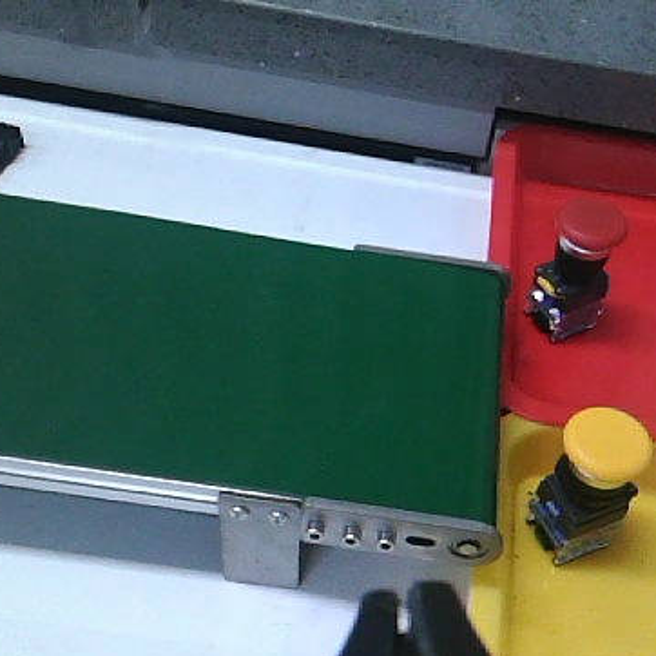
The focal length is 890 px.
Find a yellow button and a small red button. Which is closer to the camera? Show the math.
Yellow button: pixel (607, 443), depth ~ 37.6 cm
Small red button: pixel (591, 225), depth ~ 46.3 cm
Compare the depths: 37.6 < 46.3
Closer to the camera: yellow button
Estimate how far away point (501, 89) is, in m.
0.552
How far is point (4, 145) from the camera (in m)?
0.555
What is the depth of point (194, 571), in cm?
40.3
